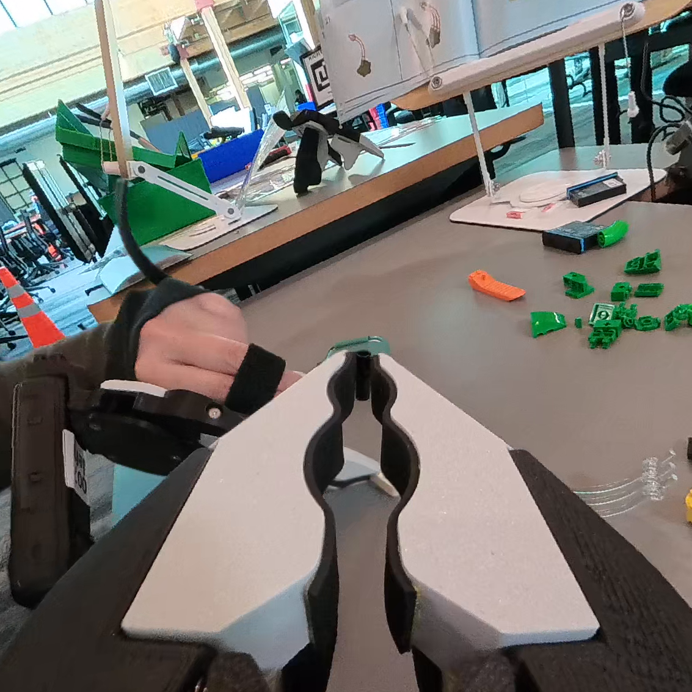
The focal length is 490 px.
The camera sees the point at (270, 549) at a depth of 73 mm.
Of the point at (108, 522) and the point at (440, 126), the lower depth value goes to the point at (440, 126).
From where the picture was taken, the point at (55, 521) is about 218 mm away.
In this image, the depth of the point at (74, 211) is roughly 1713 mm.
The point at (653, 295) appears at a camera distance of 360 mm.
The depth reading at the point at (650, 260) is 393 mm.
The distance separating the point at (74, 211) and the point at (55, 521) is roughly 1751 mm.
